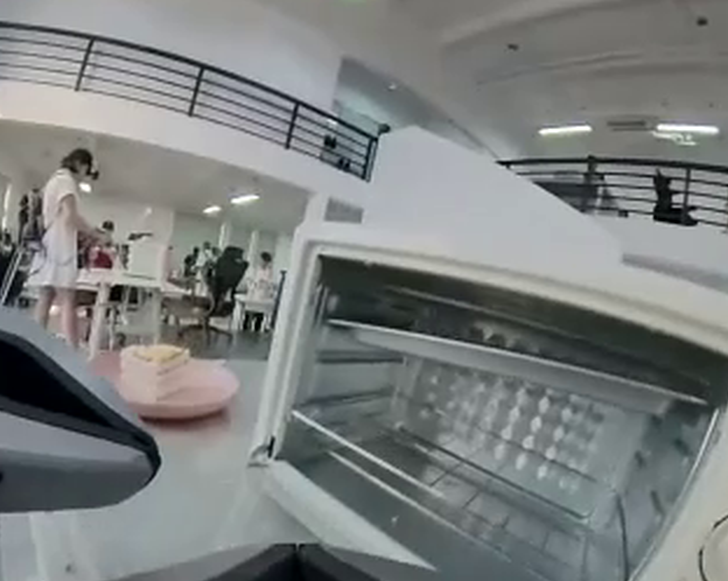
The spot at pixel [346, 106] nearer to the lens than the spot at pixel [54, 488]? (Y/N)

N.

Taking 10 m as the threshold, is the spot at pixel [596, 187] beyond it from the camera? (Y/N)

N.

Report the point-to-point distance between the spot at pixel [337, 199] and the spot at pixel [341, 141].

0.99 m.

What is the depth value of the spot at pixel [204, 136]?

4.36 m.

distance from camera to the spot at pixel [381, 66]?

5.58 m.

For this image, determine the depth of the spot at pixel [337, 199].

5.70 m.

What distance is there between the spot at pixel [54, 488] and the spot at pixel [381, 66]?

6.66 m.

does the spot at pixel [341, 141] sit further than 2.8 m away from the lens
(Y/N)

Y.

